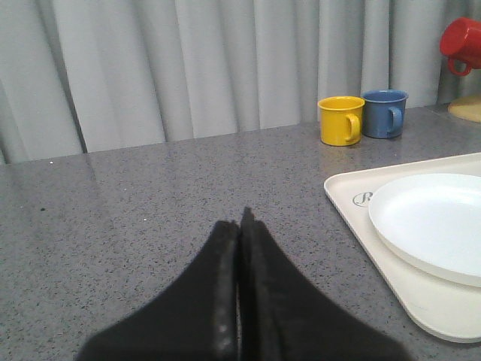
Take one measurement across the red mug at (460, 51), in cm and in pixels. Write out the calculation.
Actual size: about 10.5 cm
Endpoints: (460, 17), (460, 75)
Size in the image = 75 - 17 = 58 px
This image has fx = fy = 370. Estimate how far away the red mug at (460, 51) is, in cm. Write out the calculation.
Depth = focal length * actual size / size in the image = 370 * 10.5 / 58 = 67.0 cm
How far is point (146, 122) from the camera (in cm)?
71.1
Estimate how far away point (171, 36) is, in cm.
67.0
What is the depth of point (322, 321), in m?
0.066
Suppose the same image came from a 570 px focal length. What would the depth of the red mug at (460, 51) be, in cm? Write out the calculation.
Depth = focal length * actual size / size in the image = 570 * 10.5 / 58 = 103.2 cm
